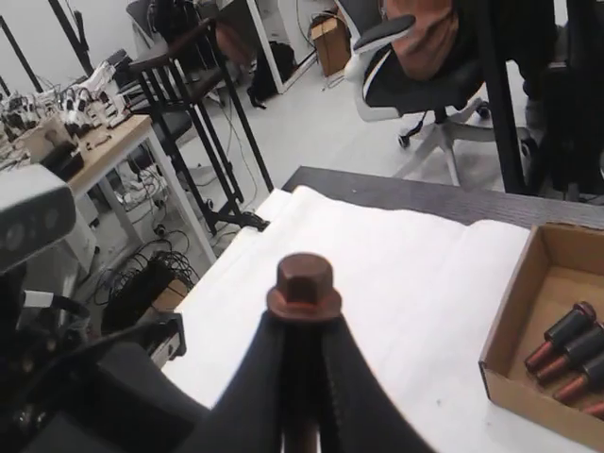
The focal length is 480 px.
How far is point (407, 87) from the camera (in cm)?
151.7
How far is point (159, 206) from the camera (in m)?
2.445
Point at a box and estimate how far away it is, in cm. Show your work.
Pixel: (327, 33)
Edges: (324, 20), (341, 69)
Size in the image = sqrt((341 - 324)^2 + (69 - 20)^2) = 52 px
Real size ≈ 35.4 cm
Depth = focal length * real size / size in the image = 480 * 35.4 / 52 = 326.8 cm
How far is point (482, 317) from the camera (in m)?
0.453
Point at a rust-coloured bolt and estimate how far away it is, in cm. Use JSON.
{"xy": [305, 294], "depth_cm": 10.8}
